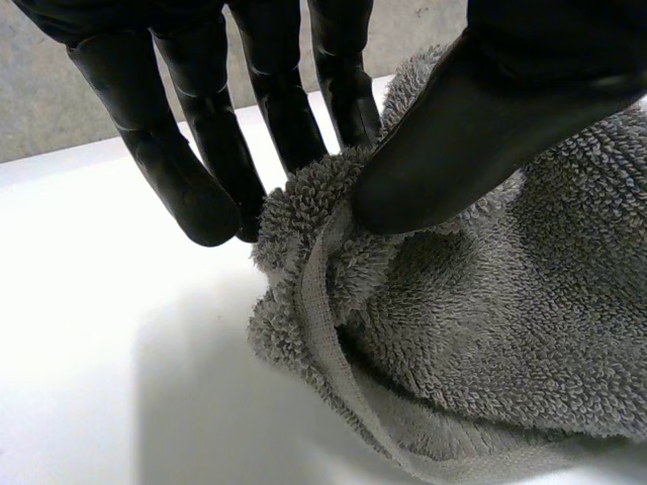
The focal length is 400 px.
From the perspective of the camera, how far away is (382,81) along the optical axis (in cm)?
79.2

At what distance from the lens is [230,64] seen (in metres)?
0.685

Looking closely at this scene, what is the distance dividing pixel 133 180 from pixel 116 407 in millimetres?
333

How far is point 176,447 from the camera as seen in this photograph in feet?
0.788

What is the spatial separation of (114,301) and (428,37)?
789mm

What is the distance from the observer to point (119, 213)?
0.447 m

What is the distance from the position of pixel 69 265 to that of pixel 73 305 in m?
0.062

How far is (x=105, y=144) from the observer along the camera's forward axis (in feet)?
2.070

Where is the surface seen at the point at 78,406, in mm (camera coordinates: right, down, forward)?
(-166, 108, 265)

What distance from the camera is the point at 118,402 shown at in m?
0.265

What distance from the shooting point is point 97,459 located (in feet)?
0.782

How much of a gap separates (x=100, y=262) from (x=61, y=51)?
0.404m

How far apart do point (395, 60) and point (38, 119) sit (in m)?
0.650

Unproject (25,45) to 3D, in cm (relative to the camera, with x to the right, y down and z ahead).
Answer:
(-42.7, -28.6, 56.3)

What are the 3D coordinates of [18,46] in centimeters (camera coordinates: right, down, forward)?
(-43.5, -28.3, 56.0)

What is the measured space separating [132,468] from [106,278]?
0.185 meters

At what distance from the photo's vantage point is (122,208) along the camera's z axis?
0.456m

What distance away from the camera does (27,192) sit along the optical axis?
503 mm
